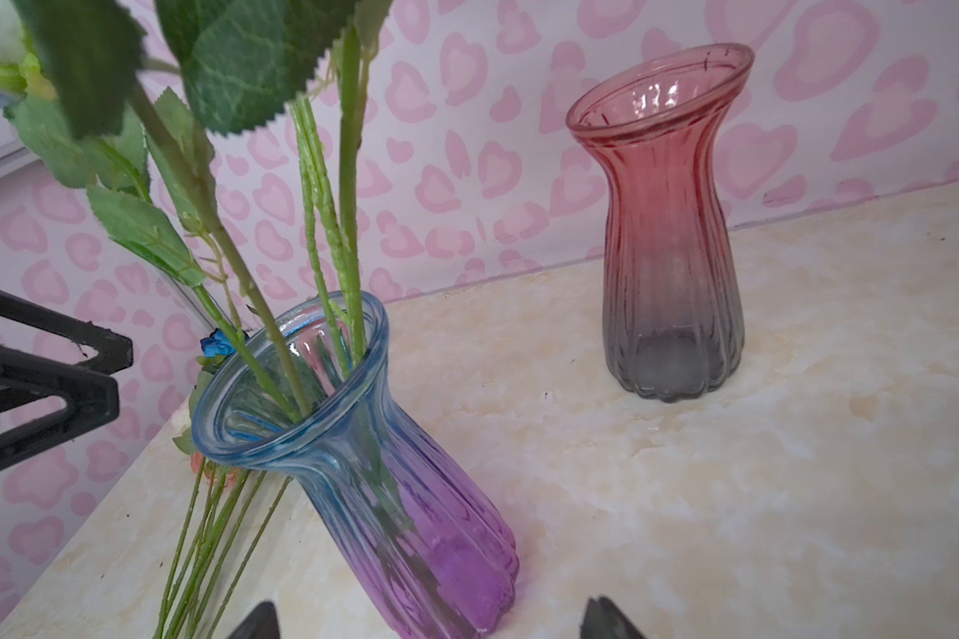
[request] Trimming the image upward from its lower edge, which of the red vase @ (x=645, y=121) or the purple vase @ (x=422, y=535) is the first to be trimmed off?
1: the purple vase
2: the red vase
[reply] 1: the purple vase
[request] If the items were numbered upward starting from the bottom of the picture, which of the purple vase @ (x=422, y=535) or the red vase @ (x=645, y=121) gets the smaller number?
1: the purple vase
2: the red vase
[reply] 1: the purple vase
